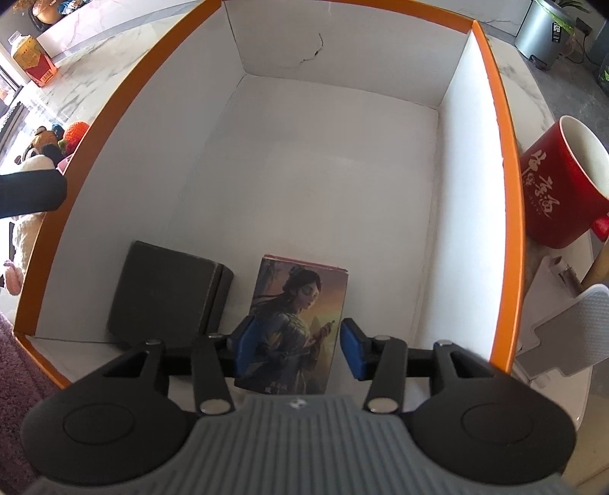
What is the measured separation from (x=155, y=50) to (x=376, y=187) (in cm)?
19.8

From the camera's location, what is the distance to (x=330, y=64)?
0.705 ft

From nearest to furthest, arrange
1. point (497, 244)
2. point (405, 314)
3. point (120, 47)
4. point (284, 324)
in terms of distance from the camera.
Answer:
point (497, 244) < point (284, 324) < point (405, 314) < point (120, 47)

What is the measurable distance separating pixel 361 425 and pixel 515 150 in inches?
4.99

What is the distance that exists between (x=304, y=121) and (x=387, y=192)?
100 millimetres

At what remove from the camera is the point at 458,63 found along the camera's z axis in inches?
6.73

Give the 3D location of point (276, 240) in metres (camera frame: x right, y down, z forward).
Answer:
(-0.020, -0.013, 0.212)

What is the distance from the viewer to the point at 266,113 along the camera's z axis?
9.56 inches

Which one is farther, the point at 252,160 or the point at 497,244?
the point at 252,160

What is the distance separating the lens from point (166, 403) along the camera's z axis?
5.4 cm

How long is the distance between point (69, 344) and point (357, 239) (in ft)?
0.703

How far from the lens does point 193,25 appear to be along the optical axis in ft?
0.496

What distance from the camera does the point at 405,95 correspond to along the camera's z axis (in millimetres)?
229

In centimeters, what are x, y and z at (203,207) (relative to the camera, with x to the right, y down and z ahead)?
(-8.1, -4.1, 22.1)

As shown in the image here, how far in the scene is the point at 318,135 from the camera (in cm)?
23.5

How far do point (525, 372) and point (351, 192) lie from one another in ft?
0.692

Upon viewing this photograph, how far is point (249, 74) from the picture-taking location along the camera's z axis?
0.836 ft

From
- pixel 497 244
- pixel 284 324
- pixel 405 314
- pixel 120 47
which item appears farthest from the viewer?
pixel 120 47

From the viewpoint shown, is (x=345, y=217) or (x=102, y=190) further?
(x=345, y=217)

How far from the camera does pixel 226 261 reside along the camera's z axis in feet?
0.684

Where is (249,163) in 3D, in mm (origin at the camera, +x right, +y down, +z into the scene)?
(-46, -80, 230)

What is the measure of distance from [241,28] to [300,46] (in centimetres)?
5.5
